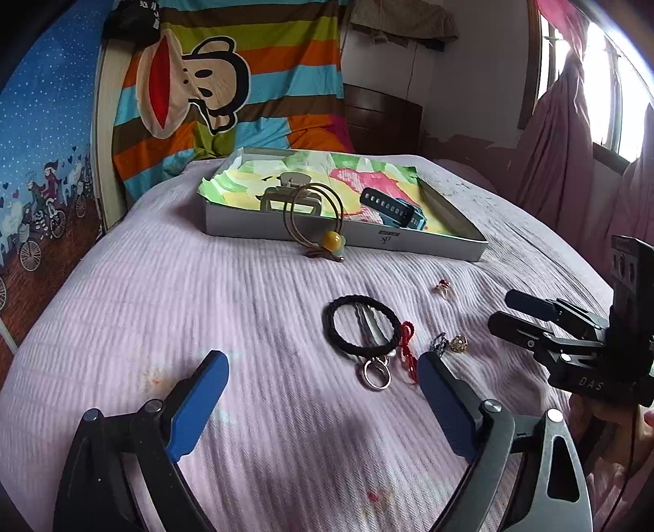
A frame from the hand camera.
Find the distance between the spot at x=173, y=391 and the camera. 7.4 cm.
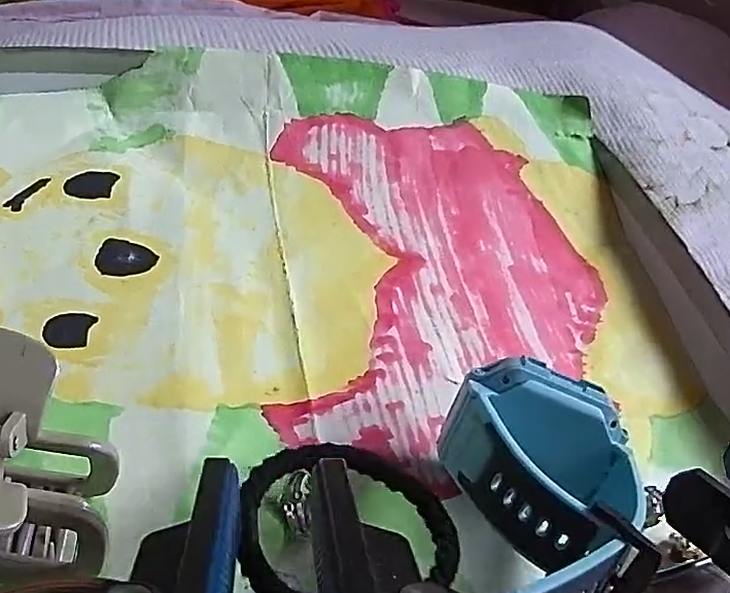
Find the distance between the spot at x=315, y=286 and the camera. 23.6 cm.
